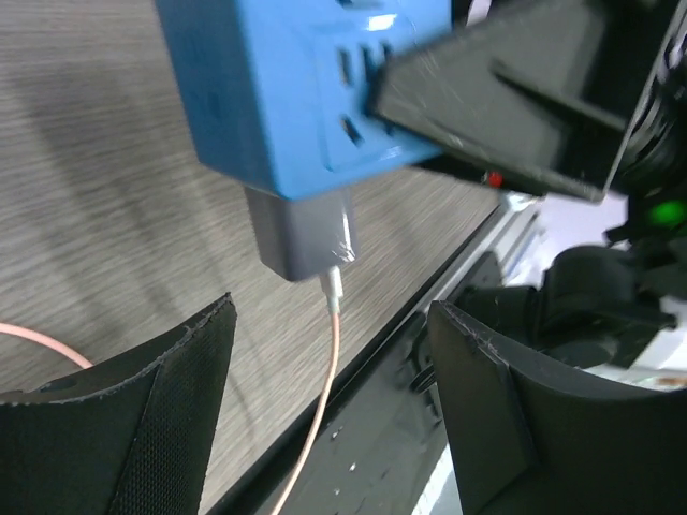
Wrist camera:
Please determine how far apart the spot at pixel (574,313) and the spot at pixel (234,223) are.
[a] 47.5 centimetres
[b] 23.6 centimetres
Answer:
[b] 23.6 centimetres
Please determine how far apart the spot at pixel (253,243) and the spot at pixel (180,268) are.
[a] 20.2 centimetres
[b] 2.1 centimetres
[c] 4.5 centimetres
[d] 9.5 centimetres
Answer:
[c] 4.5 centimetres
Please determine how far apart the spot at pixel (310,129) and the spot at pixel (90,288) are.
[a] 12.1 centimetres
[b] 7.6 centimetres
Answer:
[a] 12.1 centimetres
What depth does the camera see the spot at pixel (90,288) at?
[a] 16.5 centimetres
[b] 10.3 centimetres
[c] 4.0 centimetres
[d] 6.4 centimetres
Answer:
[a] 16.5 centimetres
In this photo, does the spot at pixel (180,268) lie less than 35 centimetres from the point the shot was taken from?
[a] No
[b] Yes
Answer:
[b] Yes
